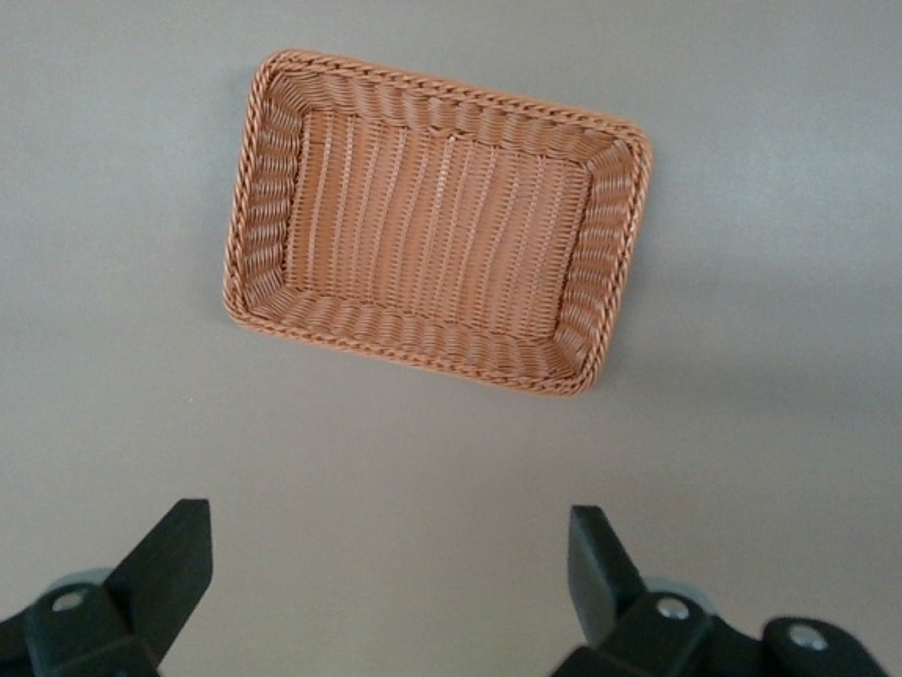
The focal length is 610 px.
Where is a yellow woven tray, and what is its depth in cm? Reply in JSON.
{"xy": [429, 222], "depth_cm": 58.1}
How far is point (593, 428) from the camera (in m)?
0.614
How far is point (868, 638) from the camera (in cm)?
64.0
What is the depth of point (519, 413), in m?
0.614
